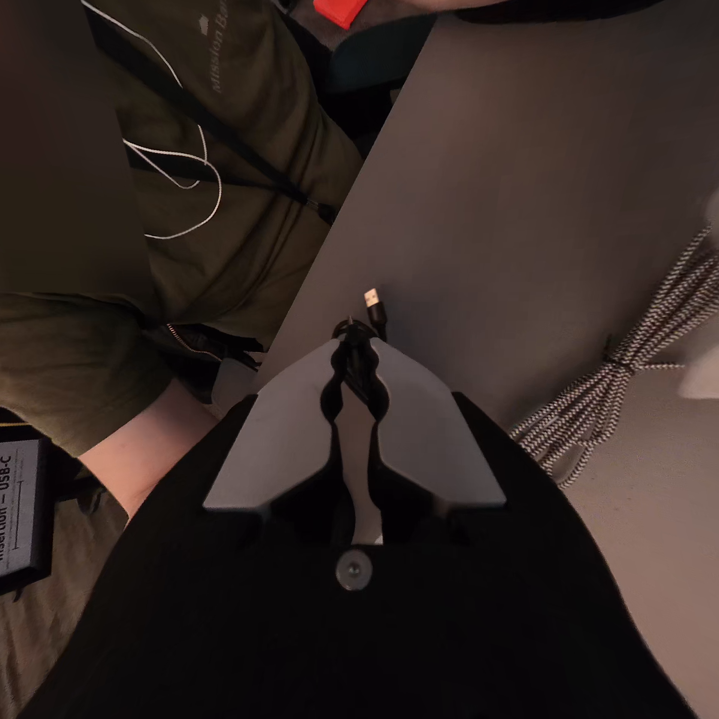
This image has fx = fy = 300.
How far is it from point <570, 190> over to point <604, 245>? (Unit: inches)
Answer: 1.8 inches
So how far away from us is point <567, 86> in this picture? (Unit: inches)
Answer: 8.4 inches
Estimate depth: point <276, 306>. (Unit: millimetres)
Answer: 412 millimetres
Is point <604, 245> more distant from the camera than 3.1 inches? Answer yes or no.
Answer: Yes
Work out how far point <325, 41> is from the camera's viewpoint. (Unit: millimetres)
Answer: 1386 millimetres
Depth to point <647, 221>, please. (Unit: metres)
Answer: 0.183 metres
